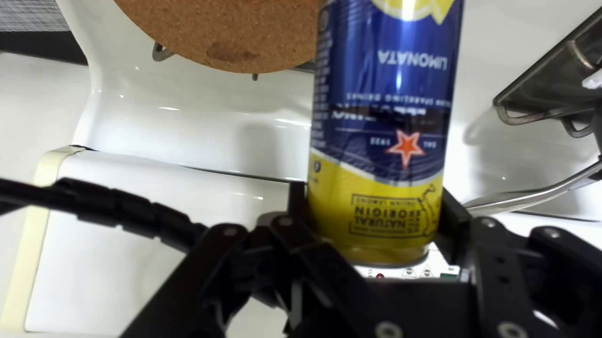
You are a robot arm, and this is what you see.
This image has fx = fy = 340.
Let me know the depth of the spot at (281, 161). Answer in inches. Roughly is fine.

About 17 inches

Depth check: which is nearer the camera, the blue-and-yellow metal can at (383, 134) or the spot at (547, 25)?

The blue-and-yellow metal can at (383, 134)

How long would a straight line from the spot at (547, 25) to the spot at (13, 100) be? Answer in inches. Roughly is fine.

About 29 inches

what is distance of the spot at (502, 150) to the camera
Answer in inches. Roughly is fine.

About 19 inches

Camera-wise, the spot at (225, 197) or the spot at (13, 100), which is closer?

The spot at (225, 197)

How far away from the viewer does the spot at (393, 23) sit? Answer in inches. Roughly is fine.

About 5 inches

